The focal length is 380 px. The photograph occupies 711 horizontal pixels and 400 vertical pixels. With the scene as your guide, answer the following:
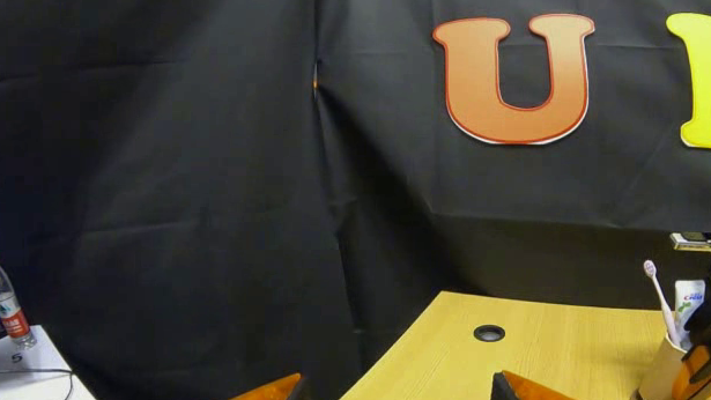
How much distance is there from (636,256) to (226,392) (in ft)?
2.855

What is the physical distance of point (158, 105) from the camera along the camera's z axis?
57.3 centimetres

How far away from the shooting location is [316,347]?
0.780 metres

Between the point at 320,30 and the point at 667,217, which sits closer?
the point at 667,217

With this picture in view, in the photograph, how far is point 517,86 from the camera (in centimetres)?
60.4

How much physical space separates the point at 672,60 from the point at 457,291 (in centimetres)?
68.8

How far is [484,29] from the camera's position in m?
0.624

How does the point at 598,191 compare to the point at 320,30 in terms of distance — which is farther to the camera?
the point at 320,30

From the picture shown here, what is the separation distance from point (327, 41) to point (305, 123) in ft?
0.749

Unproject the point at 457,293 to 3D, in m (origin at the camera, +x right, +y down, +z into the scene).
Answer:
(0.205, 0.215, 0.703)

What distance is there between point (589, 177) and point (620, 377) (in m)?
0.387

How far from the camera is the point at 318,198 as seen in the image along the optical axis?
0.790 metres

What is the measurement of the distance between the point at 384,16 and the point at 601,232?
2.199ft

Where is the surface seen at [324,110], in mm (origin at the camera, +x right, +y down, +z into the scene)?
(-73, -225, 792)

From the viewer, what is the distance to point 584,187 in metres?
0.554

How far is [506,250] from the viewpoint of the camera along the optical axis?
641mm

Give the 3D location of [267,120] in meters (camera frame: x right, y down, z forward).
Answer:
(-0.179, -0.181, 0.710)

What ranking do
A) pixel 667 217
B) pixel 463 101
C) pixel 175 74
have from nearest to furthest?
pixel 667 217
pixel 175 74
pixel 463 101

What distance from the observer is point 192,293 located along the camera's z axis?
0.617m

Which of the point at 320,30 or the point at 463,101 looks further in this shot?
the point at 320,30

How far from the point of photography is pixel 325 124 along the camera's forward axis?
792 mm

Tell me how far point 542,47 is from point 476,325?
23.25 inches

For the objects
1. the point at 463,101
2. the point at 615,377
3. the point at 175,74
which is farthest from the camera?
the point at 463,101
